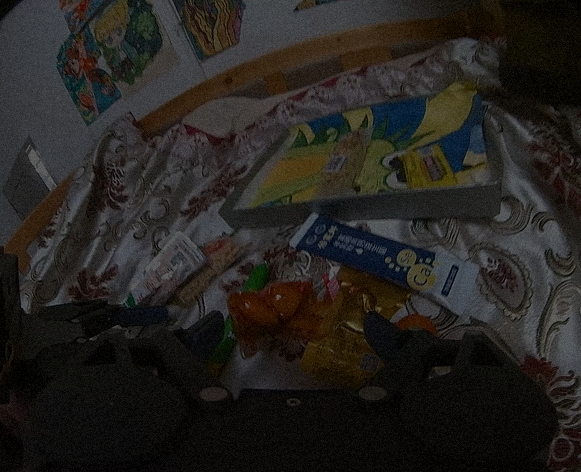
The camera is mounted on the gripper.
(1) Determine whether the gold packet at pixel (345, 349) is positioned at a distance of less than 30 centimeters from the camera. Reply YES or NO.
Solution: YES
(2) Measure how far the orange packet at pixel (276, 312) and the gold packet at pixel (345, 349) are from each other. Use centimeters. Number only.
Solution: 6.7
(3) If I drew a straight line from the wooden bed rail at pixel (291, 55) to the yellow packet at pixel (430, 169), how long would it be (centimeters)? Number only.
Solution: 47.7
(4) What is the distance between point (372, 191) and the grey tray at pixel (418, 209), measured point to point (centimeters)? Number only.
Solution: 7.6
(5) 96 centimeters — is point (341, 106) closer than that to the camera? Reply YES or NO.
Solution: YES
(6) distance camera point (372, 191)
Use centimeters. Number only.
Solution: 29.7
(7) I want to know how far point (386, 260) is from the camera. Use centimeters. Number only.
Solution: 21.8
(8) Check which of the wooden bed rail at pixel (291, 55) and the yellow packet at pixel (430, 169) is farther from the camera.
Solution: wooden bed rail
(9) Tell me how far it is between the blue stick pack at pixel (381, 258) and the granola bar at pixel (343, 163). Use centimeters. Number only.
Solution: 13.8
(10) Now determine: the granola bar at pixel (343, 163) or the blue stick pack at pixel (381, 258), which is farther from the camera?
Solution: granola bar
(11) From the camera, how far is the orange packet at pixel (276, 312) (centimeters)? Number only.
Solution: 22.2
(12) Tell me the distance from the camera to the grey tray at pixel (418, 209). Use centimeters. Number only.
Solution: 23.1
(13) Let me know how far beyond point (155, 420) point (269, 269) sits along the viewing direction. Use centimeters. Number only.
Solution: 24.3
